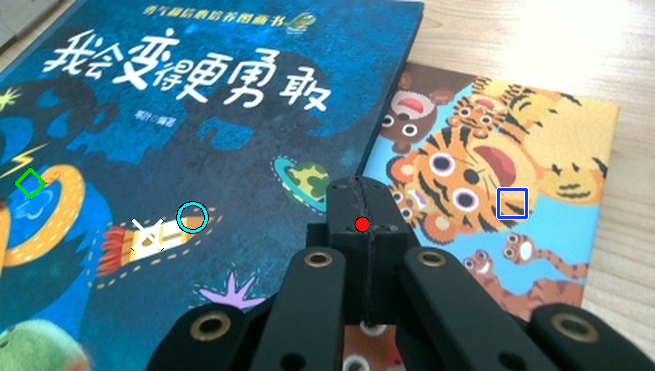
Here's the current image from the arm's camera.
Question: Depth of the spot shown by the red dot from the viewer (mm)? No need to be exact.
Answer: Approximately 75 millimetres.

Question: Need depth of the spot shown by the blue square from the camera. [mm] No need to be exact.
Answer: Approximately 107 millimetres.

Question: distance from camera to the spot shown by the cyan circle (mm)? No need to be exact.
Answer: Approximately 100 millimetres.

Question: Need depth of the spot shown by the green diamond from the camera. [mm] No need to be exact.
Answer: Approximately 125 millimetres.

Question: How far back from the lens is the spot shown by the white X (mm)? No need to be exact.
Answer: Approximately 100 millimetres.

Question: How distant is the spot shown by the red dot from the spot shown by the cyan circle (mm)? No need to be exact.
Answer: Approximately 55 millimetres.

